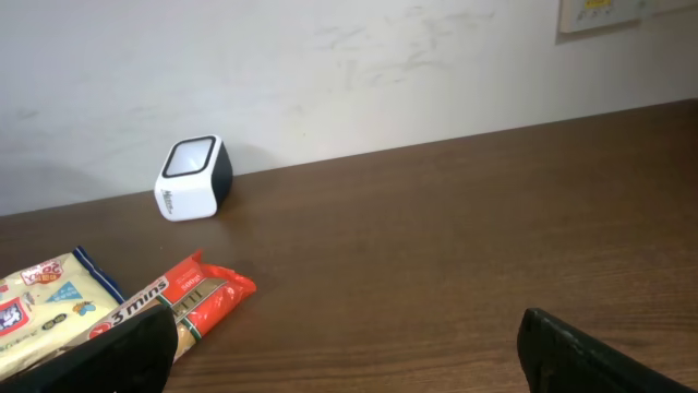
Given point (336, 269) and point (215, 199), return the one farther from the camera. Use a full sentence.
Of point (336, 269) and point (215, 199), the one with the larger depth is point (215, 199).

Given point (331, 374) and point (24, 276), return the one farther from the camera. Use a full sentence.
Of point (331, 374) and point (24, 276), the one with the larger depth is point (24, 276).

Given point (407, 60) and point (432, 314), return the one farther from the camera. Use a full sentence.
Of point (407, 60) and point (432, 314), the one with the larger depth is point (407, 60).

